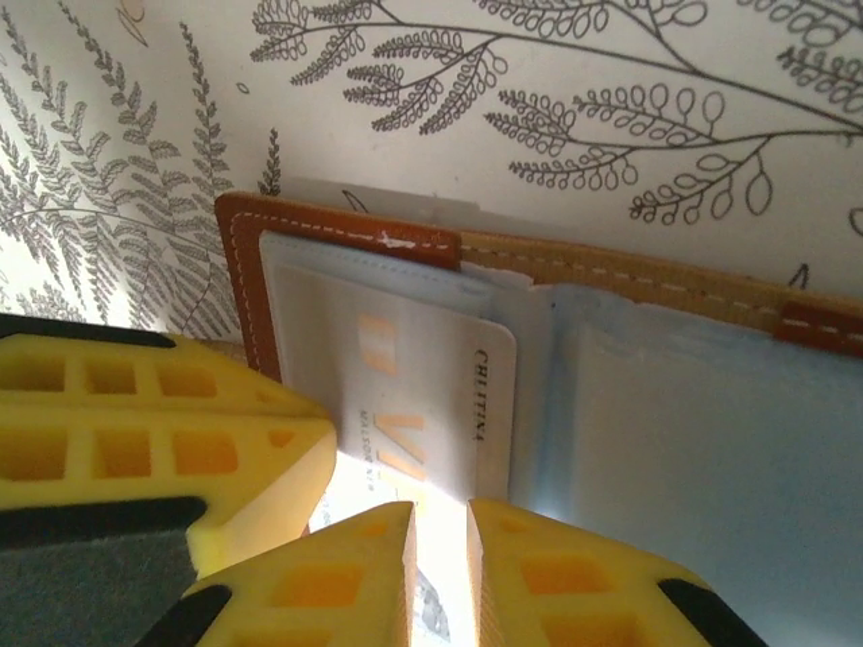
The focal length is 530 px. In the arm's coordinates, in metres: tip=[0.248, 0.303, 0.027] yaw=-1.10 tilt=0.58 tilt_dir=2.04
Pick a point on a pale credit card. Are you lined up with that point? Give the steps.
Pale credit card: at (411, 376)
Going straight down, the gripper lands at: (459, 503)
Offset right in the picture ≈ -0.010 m
Offset up in the picture ≈ 0.024 m
Picture right, in the arm's axes = (cos(yaw), sin(yaw)) = (cos(-1.10), sin(-1.10)) = (0.454, -0.891)
Picture up, in the arm's axes = (-sin(yaw), cos(yaw)) = (0.891, 0.454)
Move = offset right * picture right + offset up * picture up = -0.010 * (0.454, -0.891) + 0.024 * (0.891, 0.454) = (0.017, 0.020) m
New position = tip + move = (0.248, 0.303) + (0.017, 0.020) = (0.265, 0.323) m
Distance to move = sqrt(0.017^2 + 0.020^2) = 0.026 m
Lined up (within 0.02 m)? 0.026 >= 0.02, so no
